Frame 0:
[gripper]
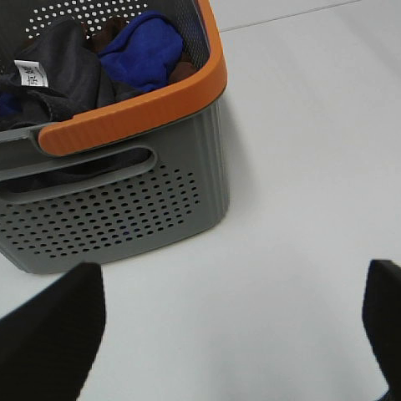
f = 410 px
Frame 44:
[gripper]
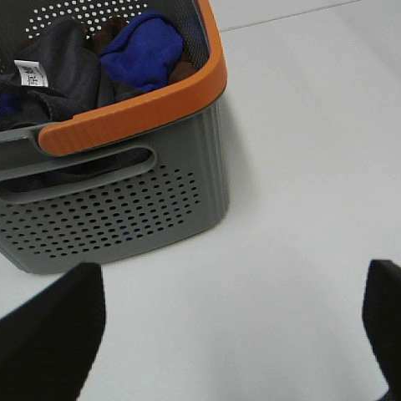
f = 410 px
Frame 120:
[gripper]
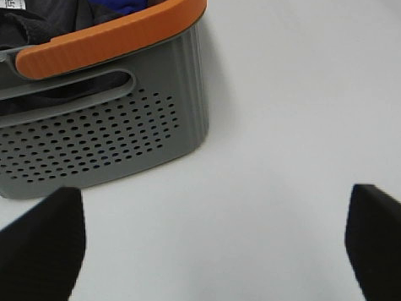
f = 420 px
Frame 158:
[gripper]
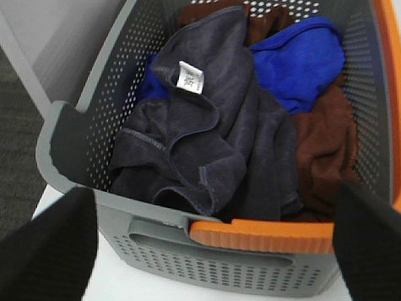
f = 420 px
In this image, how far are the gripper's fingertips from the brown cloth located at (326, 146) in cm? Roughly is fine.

31

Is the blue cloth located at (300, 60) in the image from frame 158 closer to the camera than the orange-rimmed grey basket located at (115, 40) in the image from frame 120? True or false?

False

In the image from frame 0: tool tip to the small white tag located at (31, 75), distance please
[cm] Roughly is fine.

39

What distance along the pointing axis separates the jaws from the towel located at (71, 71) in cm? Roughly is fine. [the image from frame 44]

41

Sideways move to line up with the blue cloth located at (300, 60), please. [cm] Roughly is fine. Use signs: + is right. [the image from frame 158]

11

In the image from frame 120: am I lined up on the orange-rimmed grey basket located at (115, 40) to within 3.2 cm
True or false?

False

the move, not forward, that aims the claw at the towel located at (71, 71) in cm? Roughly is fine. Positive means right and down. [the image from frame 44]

[-18, -2]

